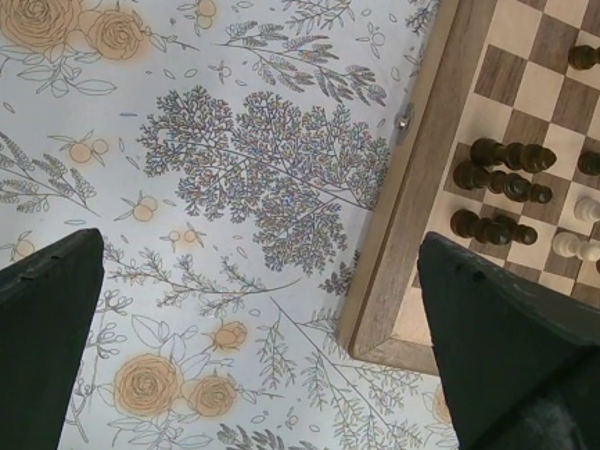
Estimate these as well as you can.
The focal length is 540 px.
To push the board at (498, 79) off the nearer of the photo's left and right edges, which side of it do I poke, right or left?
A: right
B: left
B
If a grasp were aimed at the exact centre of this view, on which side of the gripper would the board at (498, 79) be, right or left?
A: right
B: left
A
